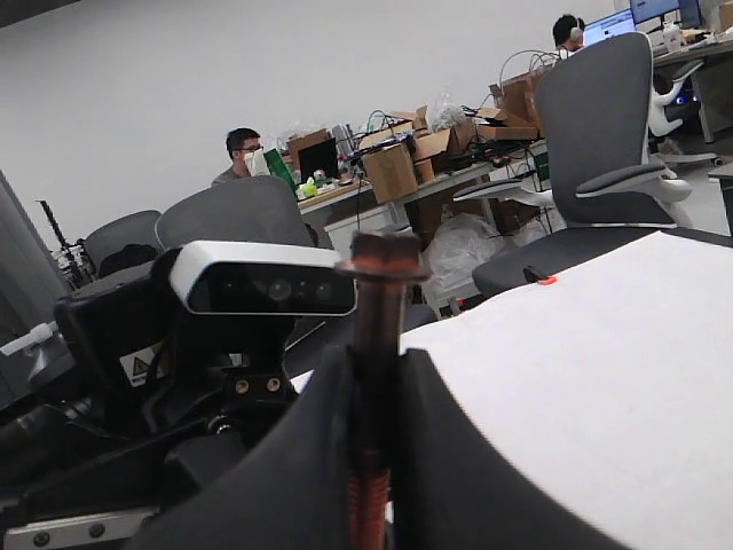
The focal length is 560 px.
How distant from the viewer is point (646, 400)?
409mm

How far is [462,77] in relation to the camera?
120.18 inches

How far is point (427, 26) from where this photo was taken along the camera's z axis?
9.913ft

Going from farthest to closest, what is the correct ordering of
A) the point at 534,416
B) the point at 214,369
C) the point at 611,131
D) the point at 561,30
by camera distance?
the point at 561,30
the point at 611,131
the point at 534,416
the point at 214,369

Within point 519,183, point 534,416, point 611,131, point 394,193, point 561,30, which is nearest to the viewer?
point 534,416

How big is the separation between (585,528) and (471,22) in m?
3.254

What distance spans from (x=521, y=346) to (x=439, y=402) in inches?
18.81

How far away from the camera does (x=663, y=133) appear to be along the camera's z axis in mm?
3110

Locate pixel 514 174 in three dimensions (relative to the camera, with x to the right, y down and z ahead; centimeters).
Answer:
(51.0, -26.7, 202.1)

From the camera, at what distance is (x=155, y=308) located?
215 millimetres

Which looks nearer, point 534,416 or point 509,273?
point 534,416

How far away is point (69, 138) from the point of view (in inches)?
121.61

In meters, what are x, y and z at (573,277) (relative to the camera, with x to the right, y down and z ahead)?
(0.233, 0.034, 0.654)

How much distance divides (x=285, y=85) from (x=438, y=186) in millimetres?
1402

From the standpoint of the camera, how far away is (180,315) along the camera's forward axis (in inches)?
7.79

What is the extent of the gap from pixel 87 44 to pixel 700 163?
3.357 meters

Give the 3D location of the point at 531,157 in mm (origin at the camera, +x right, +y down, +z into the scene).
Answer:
(568, -327, 2010)

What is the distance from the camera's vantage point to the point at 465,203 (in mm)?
2410

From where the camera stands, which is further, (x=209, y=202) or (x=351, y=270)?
(x=209, y=202)

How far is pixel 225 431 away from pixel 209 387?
0.92 inches

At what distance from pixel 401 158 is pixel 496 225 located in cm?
59.6

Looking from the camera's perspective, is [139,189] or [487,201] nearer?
[487,201]

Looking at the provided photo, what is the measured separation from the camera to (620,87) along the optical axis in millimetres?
1408
